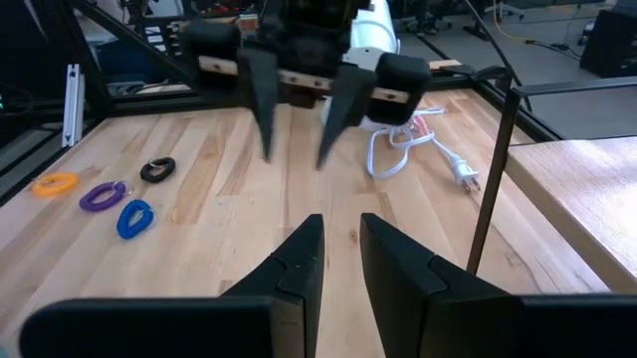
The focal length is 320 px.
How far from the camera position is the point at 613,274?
0.118 meters

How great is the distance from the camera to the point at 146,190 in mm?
424

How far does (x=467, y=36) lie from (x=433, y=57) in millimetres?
885

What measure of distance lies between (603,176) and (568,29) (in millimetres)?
4642

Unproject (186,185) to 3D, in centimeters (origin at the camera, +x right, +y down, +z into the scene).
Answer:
(-17.0, 1.4, 42.7)

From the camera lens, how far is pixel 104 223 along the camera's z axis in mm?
375

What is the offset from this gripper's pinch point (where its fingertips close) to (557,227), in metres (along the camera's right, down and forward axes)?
(0.098, 0.005, 0.035)

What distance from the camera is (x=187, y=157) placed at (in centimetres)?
48.9

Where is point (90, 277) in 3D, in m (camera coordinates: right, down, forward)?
(-0.218, 0.100, 0.312)

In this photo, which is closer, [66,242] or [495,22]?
[66,242]

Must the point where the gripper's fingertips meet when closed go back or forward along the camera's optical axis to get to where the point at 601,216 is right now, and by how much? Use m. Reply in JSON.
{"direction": "forward", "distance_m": 0.025}

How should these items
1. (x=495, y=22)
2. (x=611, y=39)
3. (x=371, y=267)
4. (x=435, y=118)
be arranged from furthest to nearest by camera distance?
(x=495, y=22)
(x=611, y=39)
(x=435, y=118)
(x=371, y=267)

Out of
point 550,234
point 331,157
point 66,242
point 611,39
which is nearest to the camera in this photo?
point 550,234

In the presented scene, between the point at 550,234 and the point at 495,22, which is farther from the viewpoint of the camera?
the point at 495,22

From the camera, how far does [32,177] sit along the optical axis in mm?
468

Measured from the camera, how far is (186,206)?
392mm

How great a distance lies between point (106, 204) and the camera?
1.306 ft

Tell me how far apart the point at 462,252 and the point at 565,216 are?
180mm

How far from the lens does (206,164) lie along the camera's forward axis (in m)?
0.470

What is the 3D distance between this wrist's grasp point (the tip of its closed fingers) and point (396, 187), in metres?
0.298

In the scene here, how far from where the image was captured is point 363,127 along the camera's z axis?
0.513 m

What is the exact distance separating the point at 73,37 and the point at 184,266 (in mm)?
489

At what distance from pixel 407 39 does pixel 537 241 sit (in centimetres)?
393.8

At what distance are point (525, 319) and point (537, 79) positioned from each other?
3.446 meters

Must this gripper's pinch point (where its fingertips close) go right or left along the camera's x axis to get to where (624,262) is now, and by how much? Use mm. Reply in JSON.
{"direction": "right", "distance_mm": 100}

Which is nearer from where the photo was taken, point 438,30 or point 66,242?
point 66,242

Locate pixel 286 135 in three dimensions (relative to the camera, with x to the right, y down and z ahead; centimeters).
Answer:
(-4.7, -6.3, 52.3)
